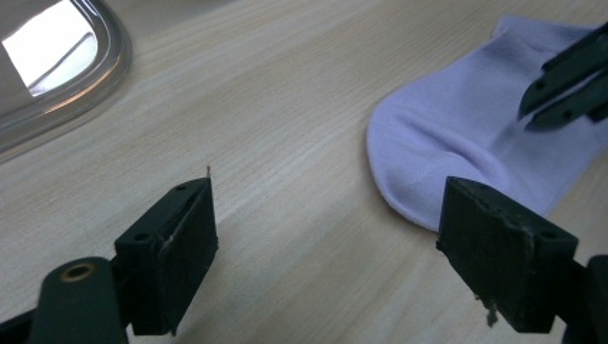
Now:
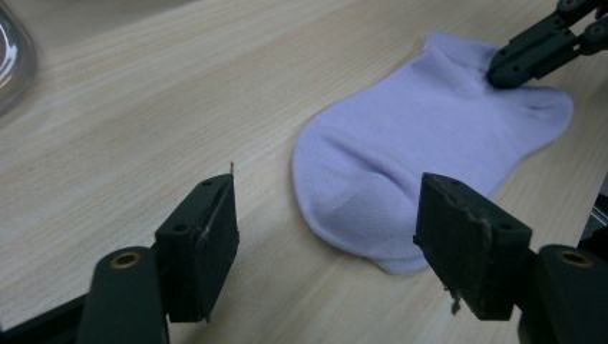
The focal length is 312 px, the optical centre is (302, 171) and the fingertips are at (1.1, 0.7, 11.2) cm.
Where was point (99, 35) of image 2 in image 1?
[181, 23]
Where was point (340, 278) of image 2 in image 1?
[419, 255]
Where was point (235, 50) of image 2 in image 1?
[304, 36]
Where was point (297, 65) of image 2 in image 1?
[363, 49]
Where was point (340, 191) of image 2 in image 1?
[417, 166]
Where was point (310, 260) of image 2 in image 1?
[389, 236]
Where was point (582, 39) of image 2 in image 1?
out of view
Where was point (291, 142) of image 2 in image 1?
[365, 122]
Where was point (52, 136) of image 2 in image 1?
[148, 117]
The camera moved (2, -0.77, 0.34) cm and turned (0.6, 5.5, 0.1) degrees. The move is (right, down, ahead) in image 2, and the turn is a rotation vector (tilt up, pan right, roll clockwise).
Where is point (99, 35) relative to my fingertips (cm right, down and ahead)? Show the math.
In image 1: (181, 23)
Lens distortion: small
Without the rotation = (181, 23) rotated by (-0.6, -5.5, -0.1) degrees = (146, 21)
Parallax in x = 146 − 99 = 47 px
Pixels from centre = 146 − 302 = -156 px
Depth = (focal length × move right − pixels from centre × move ahead) ÷ parallax = (312 × 2 − (-156) × 0.34) ÷ 47 = (624 − (-53.04)) ÷ 47 = 677.04 ÷ 47 = 14.4 cm
Right of the camera ≈ -9.5 cm
Down from the camera ≈ -6.4 cm
From the fingertips = (right, down, depth) − fingertips = (-9.5, -6.4, 14.4) − (1.1, 0.7, 11.2) = (-10.6, -7.1, 3.2) cm
Would the fingertips close on that exact spot? no
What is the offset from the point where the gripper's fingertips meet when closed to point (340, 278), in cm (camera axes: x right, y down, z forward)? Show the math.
In image 1: (419, 255)
Lens distortion: small
Without the rotation = (419, 255) rotated by (-0.6, -5.5, -0.1) degrees = (386, 256)
Parallax in x = 386 − 340 = 46 px
Pixels from centre = 386 − 302 = 84 px
Depth = (focal length × move right − pixels from centre × move ahead) ÷ parallax = (312 × 2 − 84 × 0.34) ÷ 46 = (624 − 28.56) ÷ 46 = 595.44 ÷ 46 = 12.9 cm
Right of the camera = (x − centre x) × depth ÷ focal length = (340 − 302) × 12.9 ÷ 312 = 1.6 cm
Down from the camera = (y − centre y) × depth ÷ focal length = (278 − 171) × 12.9 ÷ 312 = 4.4 cm
From the fingertips = (right, down, depth) − fingertips = (1.6, 4.4, 12.9) − (1.1, 0.7, 11.2) = (0.5, 3.7, 1.7) cm
Would the fingertips close on that exact spot? no
